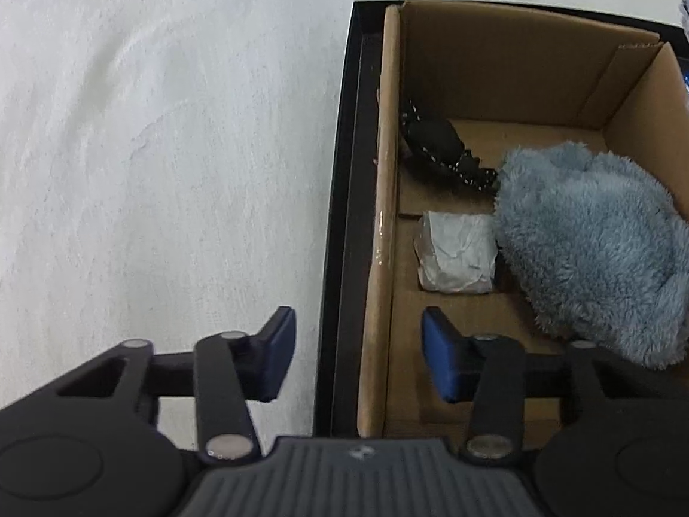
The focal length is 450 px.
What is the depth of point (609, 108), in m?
0.24
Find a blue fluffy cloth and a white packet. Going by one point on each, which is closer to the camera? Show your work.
Blue fluffy cloth: at (599, 249), depth ~ 16.1 cm
White packet: at (456, 252), depth ~ 21.6 cm
Comparison: 16.1 < 21.6
Closer to the camera: blue fluffy cloth
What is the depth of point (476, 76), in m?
0.23
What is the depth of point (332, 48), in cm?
32.5
